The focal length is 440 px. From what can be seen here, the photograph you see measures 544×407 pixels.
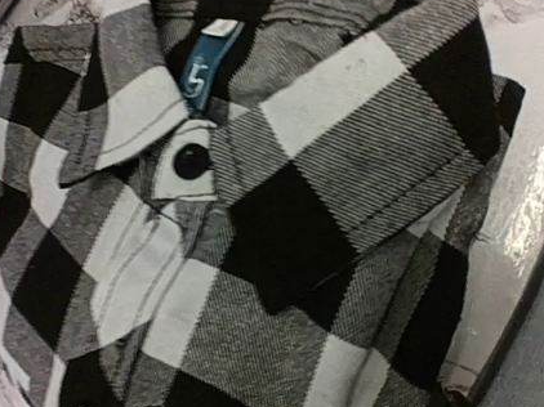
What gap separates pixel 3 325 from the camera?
0.166 m

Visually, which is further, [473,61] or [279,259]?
[279,259]

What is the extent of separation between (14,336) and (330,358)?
133mm

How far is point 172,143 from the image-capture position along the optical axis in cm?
14.6

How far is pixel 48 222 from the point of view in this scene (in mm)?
175

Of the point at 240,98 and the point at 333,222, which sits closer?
the point at 333,222

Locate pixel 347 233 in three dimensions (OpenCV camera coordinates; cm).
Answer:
(1.9, 0.8, 11.3)

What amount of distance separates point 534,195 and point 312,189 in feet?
0.252

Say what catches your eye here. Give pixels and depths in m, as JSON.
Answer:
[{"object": "small blue label", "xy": [200, 63], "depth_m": 0.150}]

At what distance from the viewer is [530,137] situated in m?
0.132

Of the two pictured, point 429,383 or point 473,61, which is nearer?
point 473,61

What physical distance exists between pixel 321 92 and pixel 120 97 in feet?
0.276

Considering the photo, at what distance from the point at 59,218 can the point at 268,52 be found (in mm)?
108

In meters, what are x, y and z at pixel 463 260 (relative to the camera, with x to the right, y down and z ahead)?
(0.056, 0.017, 0.121)

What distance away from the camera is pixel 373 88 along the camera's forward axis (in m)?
0.104

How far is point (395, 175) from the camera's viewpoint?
0.349ft

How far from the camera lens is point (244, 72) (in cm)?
13.7

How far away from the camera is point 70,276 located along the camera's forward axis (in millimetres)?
154
